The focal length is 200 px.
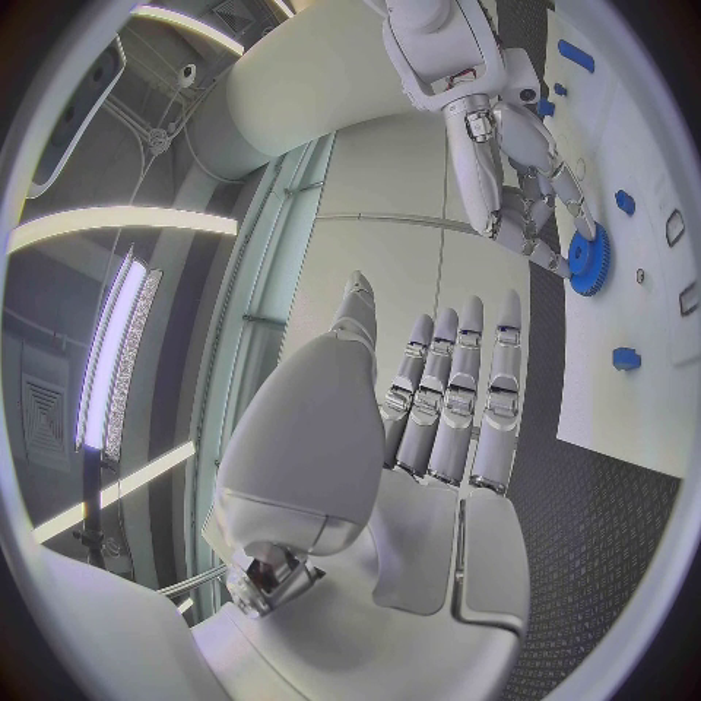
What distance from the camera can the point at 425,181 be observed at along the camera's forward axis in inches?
38.22

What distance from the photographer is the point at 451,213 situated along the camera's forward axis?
0.907 meters

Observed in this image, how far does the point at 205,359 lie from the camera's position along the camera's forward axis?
1495 millimetres

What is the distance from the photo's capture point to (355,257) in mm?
1090

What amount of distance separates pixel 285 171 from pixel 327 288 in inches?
64.21

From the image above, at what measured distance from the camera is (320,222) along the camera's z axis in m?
1.207

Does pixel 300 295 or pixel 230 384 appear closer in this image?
pixel 300 295

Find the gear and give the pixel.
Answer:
[589, 262]

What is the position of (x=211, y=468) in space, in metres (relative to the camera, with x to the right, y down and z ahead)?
(-1.560, 0.994, 1.699)

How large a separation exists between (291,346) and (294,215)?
132.1 cm

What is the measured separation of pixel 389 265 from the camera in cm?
101.4

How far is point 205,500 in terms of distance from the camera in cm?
163.2

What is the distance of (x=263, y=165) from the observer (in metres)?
1.573

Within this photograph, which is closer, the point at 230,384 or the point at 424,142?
the point at 424,142

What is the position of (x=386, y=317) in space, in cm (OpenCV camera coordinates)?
(16.8, -15.3, 99.1)

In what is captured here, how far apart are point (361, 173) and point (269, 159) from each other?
100.7 cm

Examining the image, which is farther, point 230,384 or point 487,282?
point 230,384

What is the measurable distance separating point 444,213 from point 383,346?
695mm
